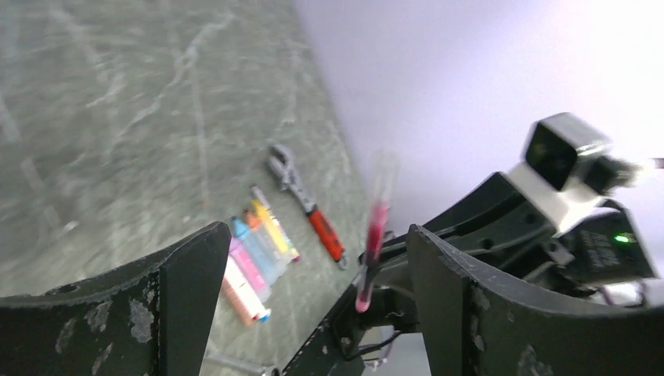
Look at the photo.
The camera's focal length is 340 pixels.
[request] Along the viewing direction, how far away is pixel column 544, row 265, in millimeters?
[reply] 231
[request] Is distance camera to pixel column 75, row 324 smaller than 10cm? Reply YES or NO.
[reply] YES
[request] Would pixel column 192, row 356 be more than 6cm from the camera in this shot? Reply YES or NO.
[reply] YES
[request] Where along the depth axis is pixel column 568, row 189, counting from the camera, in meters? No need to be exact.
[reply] 0.23
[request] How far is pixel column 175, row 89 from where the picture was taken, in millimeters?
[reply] 416
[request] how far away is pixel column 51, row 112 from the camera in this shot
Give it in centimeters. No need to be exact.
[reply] 29
